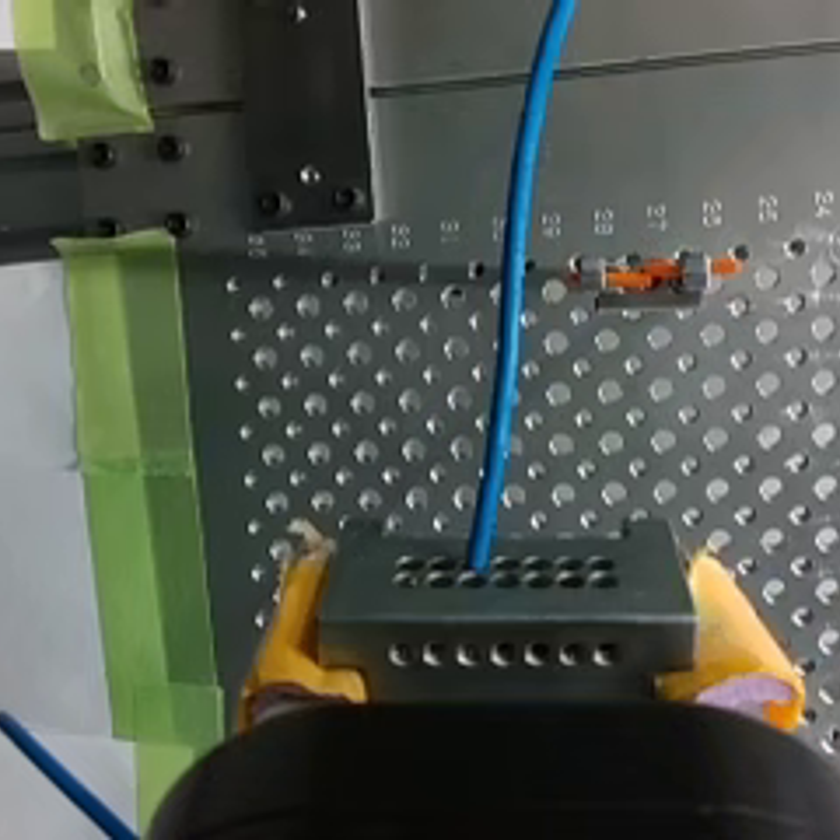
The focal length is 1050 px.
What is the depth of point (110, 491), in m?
0.448
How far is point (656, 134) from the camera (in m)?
0.394
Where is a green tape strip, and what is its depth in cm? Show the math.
Pixel: (92, 113)
Edge pixels: (22, 72), (137, 60)
Size in the image = sqrt((137 - 22)^2 + (72 - 60)^2) = 116 px
Physical size: about 4.7 cm
Distance = focal length * physical size / size in the image = 1050 * 4.7 / 116 = 42.5 cm
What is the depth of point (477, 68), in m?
0.401
